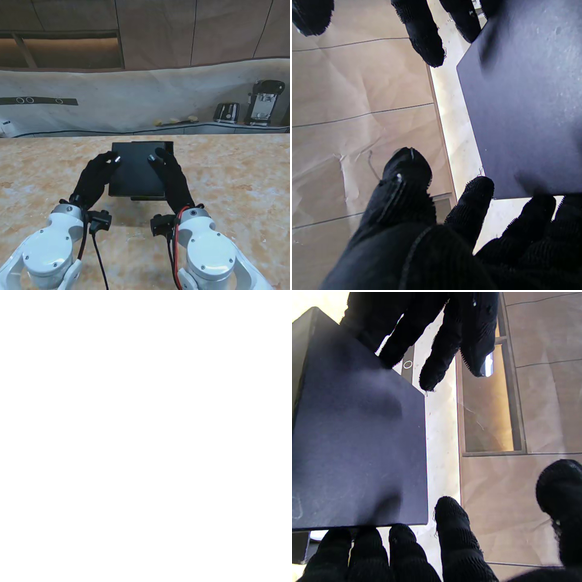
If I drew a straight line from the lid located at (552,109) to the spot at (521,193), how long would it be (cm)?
Best guess: 7.2 cm.
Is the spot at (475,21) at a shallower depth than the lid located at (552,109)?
no
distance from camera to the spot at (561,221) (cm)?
10.5 cm from the camera.
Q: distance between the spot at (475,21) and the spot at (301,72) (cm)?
59.8 cm or so.
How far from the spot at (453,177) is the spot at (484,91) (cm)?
Roughly 35.3 cm.
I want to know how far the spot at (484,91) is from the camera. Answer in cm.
The depth is 18.8 cm.
